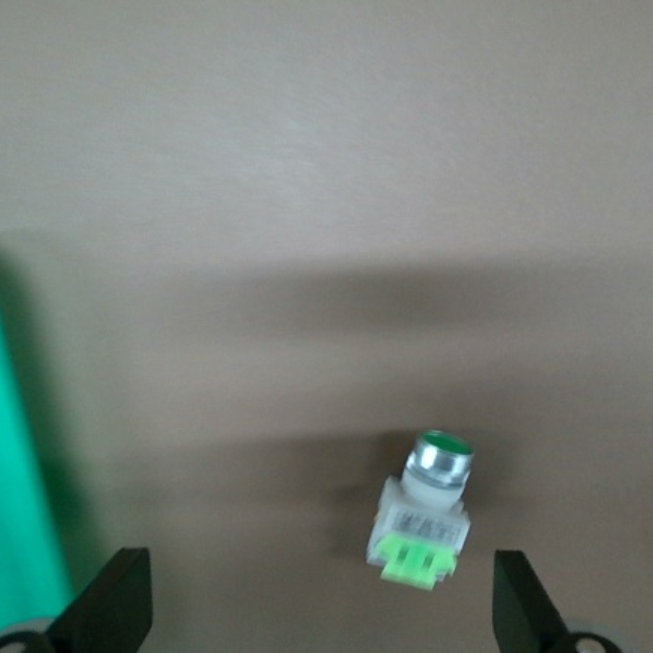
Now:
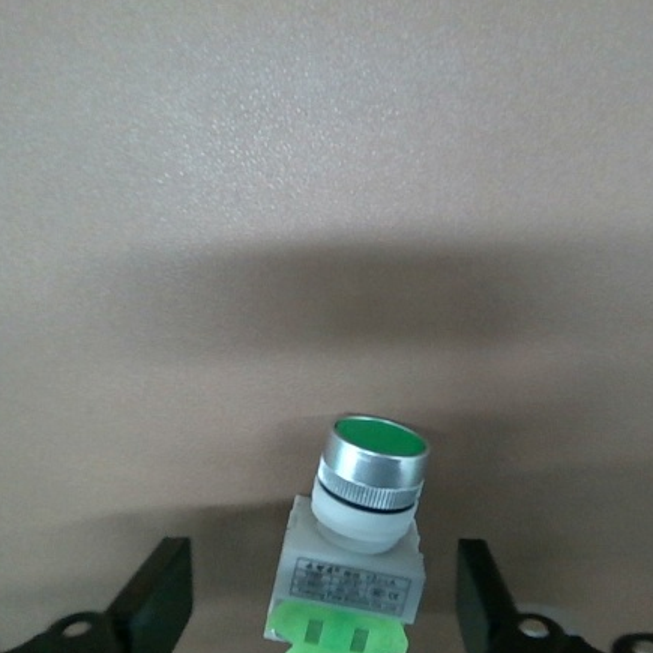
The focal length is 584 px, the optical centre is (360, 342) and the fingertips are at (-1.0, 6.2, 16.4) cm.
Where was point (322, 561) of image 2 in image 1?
[411, 514]
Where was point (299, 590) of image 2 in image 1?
[396, 531]
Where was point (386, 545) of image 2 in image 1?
[447, 507]
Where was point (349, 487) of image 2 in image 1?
[426, 473]
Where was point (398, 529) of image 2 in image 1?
[454, 498]
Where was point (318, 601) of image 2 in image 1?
[407, 537]
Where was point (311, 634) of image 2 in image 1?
[400, 556]
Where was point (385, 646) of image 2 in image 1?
[442, 566]
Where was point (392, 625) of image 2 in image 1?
[447, 554]
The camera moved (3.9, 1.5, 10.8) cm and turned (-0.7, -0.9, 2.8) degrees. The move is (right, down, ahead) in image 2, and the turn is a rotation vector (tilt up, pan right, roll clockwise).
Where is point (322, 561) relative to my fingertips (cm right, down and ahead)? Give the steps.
Match in image 1: (411, 514)
Lens distortion: small
Without the rotation = (411, 514) rotated by (0.7, 0.9, -2.8) degrees = (428, 504)
Parallax in x = 428 − 322 = 106 px
Pixels from centre = 428 − 360 = 68 px
Depth = (focal length × move right − pixels from centre × move ahead) ÷ parallax = (584 × 3.9 − 68 × 10.8) ÷ 106 = (2277.6 − 734.4) ÷ 106 = 1543.2 ÷ 106 = 14.6 cm
Right of the camera = (x − centre x) × depth ÷ focal length = (322 − 360) × 14.6 ÷ 584 = -0.9 cm
Down from the camera = (y − centre y) × depth ÷ focal length = (561 − 342) × 14.6 ÷ 584 = 5.5 cm
Offset = (right, down, depth) − fingertips = (-0.9, 5.5, 14.6) − (-1.0, 6.2, 16.4) = (0.1, -0.7, -1.8) cm
Between the fingers? yes
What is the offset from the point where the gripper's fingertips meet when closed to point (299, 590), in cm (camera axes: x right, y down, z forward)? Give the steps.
Match in image 1: (396, 531)
Lens distortion: small
Without the rotation = (396, 531) rotated by (0.7, 0.9, -2.8) degrees = (414, 521)
Parallax in x = 414 − 299 = 115 px
Pixels from centre = 414 − 360 = 54 px
Depth = (focal length × move right − pixels from centre × move ahead) ÷ parallax = (584 × 3.9 − 54 × 10.8) ÷ 115 = (2277.6 − 583.2) ÷ 115 = 1694.4 ÷ 115 = 14.7 cm
Right of the camera = (x − centre x) × depth ÷ focal length = (299 − 360) × 14.7 ÷ 584 = -1.5 cm
Down from the camera = (y − centre y) × depth ÷ focal length = (590 − 342) × 14.7 ÷ 584 = 6.2 cm
Offset = (right, down, depth) − fingertips = (-1.5, 6.2, 14.7) − (-1.0, 6.2, 16.4) = (-0.5, 0.0, -1.7) cm
Between the fingers? yes
